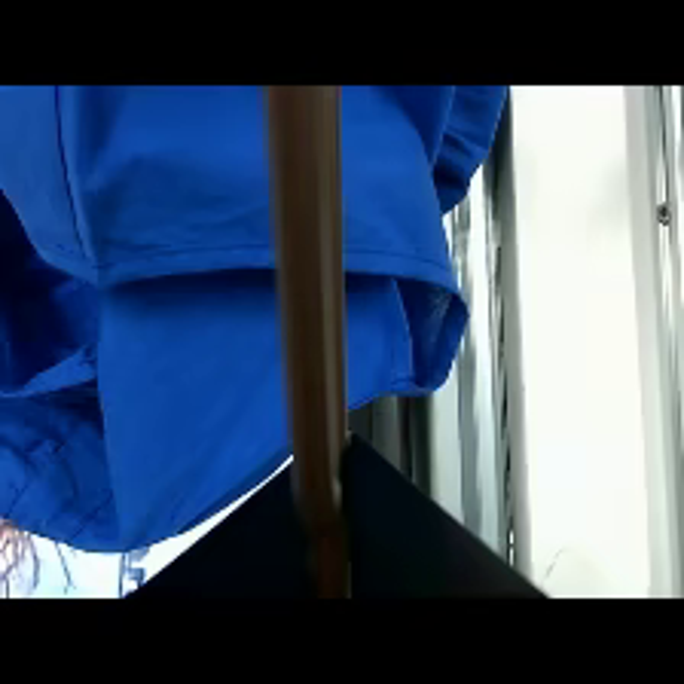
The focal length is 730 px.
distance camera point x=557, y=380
The depth is 33.7 cm.
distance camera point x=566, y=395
The depth is 33.7 cm.
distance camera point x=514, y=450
The depth is 33.2 cm.
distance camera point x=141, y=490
The depth is 23.8 cm.
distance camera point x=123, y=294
The depth is 22.8 cm.
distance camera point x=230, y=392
The depth is 24.4 cm.
